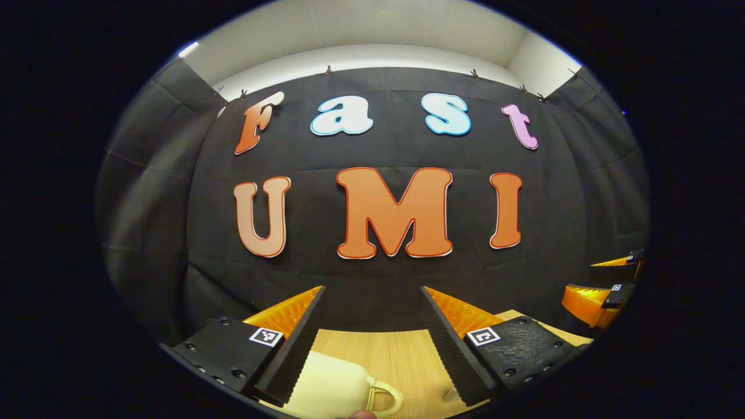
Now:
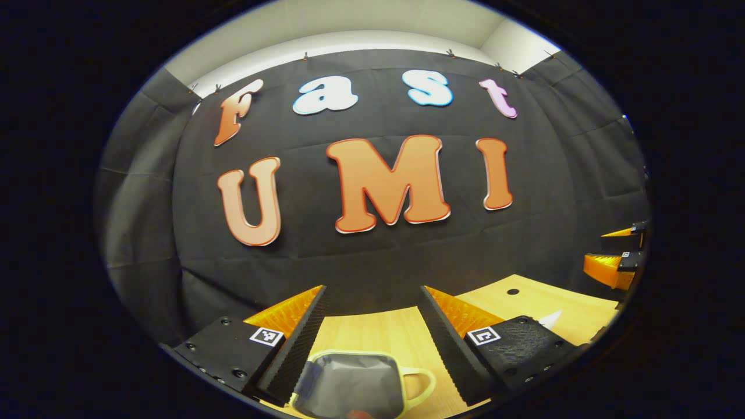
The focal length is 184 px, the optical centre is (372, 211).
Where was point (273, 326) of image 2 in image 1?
on the gripper
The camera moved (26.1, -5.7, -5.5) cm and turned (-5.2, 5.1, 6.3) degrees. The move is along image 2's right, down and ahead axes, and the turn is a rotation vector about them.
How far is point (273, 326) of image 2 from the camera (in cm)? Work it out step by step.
Same point in image 1: it moves with the camera, so can't triangulate
Depth ≈ 6.9 cm
